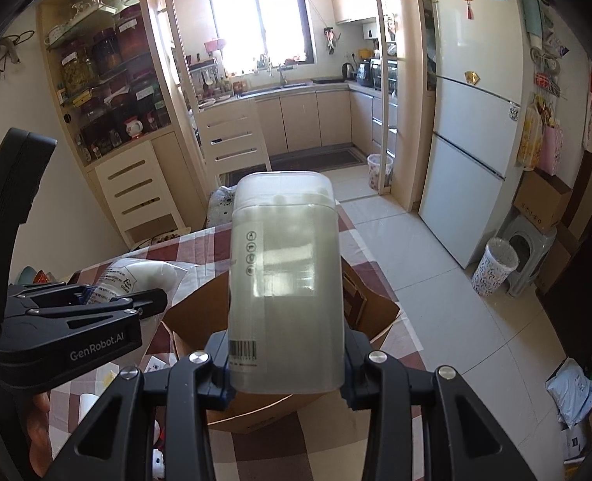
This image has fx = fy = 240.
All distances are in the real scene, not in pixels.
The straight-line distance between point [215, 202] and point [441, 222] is one hundred forty-two centimetres.
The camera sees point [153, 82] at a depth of eighty-two centimetres.
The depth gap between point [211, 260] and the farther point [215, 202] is seventy-five centimetres.
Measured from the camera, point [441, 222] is one hundred thirty-eight centimetres away.
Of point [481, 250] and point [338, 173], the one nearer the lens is point [481, 250].
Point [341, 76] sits two hundred forty-six centimetres from the camera.
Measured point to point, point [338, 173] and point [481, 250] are one hundred forty-eight centimetres apart.
